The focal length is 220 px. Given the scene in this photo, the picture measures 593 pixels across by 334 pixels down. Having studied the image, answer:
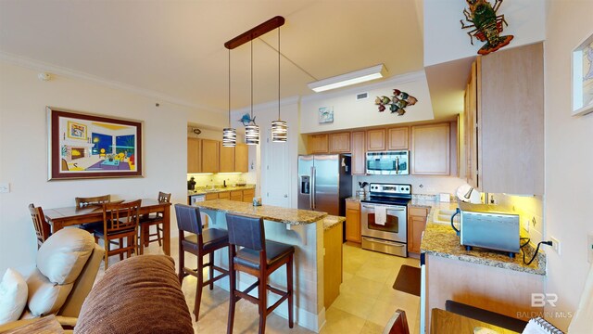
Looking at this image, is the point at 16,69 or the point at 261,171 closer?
the point at 16,69

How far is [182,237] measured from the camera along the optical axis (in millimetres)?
2273

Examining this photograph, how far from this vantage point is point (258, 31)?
2.26m

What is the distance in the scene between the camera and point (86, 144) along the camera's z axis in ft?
11.2

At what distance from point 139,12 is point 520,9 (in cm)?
291

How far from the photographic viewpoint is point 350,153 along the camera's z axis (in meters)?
4.19

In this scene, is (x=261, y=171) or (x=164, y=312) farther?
(x=261, y=171)

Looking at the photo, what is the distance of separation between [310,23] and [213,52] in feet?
4.26

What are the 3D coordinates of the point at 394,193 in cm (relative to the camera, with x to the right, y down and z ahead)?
(178, 48, 402)

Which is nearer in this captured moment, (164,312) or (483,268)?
(164,312)

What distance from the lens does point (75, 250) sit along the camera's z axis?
57.9 inches

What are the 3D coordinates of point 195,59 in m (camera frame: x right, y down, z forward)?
(-1.34, -1.41, 2.92)

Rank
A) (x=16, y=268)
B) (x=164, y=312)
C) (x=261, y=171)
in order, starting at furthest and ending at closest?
(x=261, y=171), (x=16, y=268), (x=164, y=312)

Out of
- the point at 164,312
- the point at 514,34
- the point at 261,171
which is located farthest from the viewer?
the point at 261,171

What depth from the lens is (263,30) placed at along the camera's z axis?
224 cm

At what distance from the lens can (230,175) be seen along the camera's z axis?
20.7 feet

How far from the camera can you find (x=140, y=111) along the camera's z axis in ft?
13.1

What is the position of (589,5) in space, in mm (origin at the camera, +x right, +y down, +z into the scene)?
(1243, -685, 938)

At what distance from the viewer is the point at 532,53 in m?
1.35

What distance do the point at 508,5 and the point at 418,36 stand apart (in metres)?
1.11

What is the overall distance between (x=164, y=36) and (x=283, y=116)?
2.56 meters

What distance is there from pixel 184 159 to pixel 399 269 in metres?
4.41

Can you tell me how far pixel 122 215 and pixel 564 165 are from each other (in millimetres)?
4245
